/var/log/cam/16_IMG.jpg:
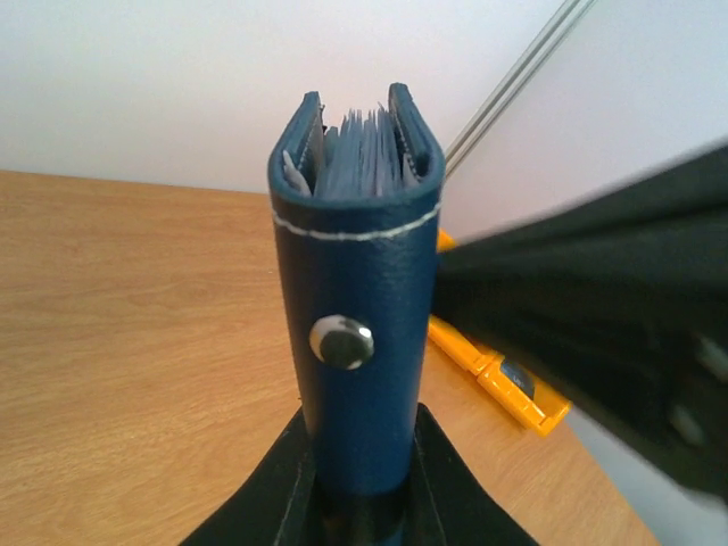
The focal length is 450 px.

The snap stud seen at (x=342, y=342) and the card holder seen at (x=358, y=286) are 0.7 centimeters apart.
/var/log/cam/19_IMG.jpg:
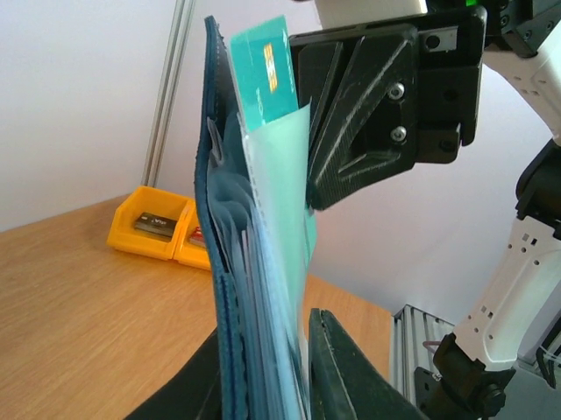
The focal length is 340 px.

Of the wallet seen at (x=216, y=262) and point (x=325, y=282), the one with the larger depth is point (x=325, y=282).
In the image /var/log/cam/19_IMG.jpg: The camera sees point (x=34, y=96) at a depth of 55.9 centimeters.
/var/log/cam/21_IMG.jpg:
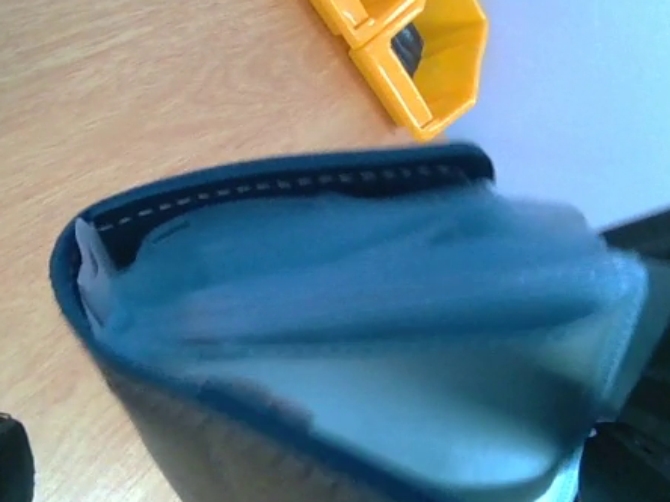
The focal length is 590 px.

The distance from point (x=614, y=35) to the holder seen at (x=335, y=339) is 66.4 centimeters.
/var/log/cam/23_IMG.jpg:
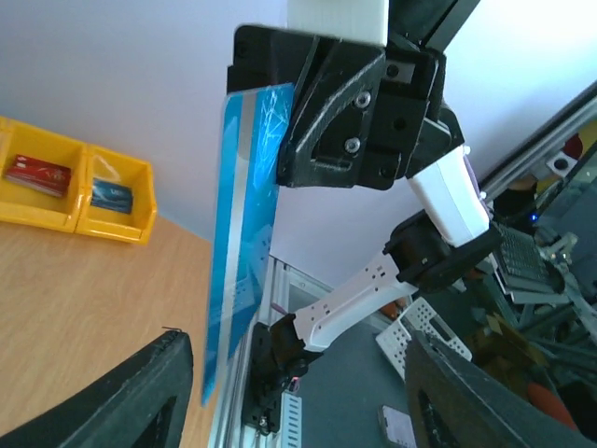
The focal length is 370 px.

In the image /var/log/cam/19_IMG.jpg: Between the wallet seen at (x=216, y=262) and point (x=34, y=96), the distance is 65.6 centimeters.
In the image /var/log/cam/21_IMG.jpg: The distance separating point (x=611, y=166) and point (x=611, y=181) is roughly 1.8 centimeters.
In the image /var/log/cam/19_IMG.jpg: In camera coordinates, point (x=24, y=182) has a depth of 60.0 centimeters.
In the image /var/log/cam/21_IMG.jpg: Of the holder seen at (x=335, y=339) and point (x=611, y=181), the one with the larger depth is point (x=611, y=181).
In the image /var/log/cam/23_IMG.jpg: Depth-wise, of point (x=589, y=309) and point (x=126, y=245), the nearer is point (x=126, y=245).
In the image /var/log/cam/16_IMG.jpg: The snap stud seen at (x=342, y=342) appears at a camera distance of 4.7 centimeters.
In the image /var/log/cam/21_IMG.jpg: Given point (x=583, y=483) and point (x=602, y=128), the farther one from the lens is point (x=602, y=128).
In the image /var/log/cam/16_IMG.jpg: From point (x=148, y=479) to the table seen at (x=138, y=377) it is 8.8 centimeters.
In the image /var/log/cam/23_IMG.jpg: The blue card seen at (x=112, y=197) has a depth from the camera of 72.2 centimeters.
